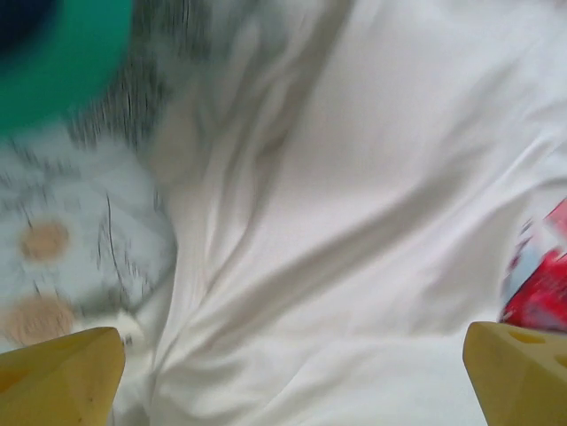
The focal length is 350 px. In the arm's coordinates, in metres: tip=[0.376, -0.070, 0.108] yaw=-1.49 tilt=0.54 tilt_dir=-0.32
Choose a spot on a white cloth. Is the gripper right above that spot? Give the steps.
White cloth: pixel (351, 210)
Where the gripper would land: (251, 286)
Offset right in the image ≈ 0.056 m
Offset up in the image ≈ 0.040 m
Image right, in the arm's axes = (cos(yaw), sin(yaw)) = (cos(-1.49), sin(-1.49)) = (0.081, -0.997)
Image up, in the arm's axes = (-sin(yaw), cos(yaw)) = (0.997, 0.081)
Move = offset right * image right + offset up * image up = 0.056 * (0.081, -0.997) + 0.040 * (0.997, 0.081) = (0.044, -0.053) m
Target = tip + move = (0.376, -0.070) + (0.044, -0.053) = (0.420, -0.123) m
Length of the move = sqrt(0.044^2 + (-0.053)^2) = 0.069 m
Lined up (within 0.02 m)? 0.069 >= 0.02, so no
